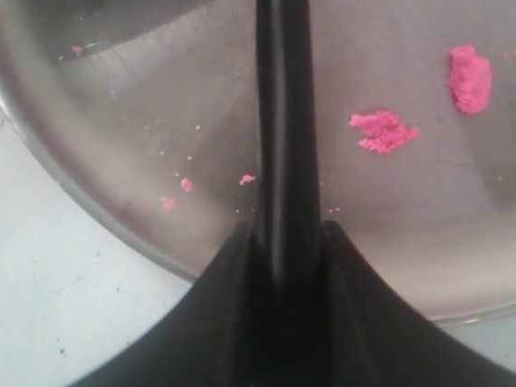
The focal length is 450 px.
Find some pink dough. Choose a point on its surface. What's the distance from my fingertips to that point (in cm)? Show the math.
Where the fingertips would meet: pixel (286, 290), depth ≈ 12.0 cm
Pink dough: pixel (470, 76), depth ≈ 14.2 cm
Ahead = object depth - fingertip depth = 14.2 - 12.0 = 2.2 cm
Right of the fingertips ≈ 5.8 cm
Down from the fingertips ≈ -6.1 cm
Distance = √(ahead² + right² + down²) = √(2.2² + 5.8² + (-6.1)²) = 8.7 cm
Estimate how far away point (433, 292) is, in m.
0.136
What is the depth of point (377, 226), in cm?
14.5
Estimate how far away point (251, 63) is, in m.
0.142
